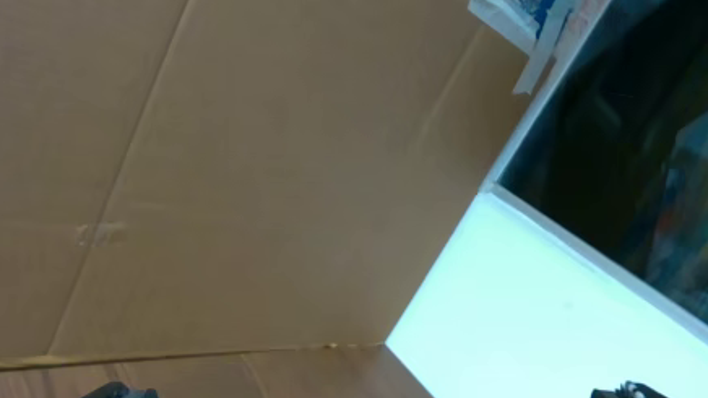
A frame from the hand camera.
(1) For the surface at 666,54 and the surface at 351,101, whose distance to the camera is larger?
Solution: the surface at 666,54
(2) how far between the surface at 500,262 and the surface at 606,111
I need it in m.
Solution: 0.307 metres
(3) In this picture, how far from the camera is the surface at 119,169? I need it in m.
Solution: 0.531 metres
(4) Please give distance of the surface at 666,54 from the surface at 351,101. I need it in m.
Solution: 0.533 metres
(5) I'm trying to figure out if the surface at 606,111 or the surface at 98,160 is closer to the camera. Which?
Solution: the surface at 98,160
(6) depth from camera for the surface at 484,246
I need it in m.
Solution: 0.928 metres
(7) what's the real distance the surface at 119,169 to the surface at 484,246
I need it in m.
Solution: 0.621 metres
